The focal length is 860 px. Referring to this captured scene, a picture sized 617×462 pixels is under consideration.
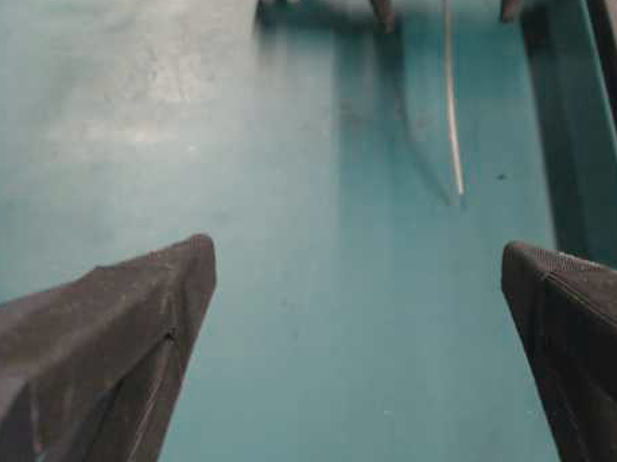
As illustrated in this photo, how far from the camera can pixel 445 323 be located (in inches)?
12.42

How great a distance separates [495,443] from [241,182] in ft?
0.49

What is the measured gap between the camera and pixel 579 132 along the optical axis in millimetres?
377

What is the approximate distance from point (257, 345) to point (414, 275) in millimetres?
67

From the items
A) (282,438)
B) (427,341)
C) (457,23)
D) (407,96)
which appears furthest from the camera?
(457,23)

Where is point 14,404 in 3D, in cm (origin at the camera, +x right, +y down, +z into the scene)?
(-3.1, 1.8, 9.2)

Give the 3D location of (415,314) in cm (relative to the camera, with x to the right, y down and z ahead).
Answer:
(4.0, 3.1, 31.8)

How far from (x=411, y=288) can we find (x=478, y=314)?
0.03 meters

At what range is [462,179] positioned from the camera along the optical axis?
360 mm

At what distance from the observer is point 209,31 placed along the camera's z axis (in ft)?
1.38

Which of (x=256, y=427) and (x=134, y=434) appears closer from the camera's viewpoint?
(x=134, y=434)

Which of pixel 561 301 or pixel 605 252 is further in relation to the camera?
pixel 605 252

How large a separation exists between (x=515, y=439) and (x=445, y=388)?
29 millimetres

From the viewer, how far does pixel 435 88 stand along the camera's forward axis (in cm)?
39.5

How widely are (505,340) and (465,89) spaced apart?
135 mm

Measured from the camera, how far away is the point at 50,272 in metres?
0.33

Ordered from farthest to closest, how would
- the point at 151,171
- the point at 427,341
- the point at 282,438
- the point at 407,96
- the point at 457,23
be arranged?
1. the point at 457,23
2. the point at 407,96
3. the point at 151,171
4. the point at 427,341
5. the point at 282,438

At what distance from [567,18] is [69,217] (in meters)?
0.26

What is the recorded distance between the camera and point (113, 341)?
0.12m

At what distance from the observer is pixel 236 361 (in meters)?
0.30

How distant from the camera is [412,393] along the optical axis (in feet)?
0.97

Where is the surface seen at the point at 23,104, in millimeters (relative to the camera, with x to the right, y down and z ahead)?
(-128, -57, 390)
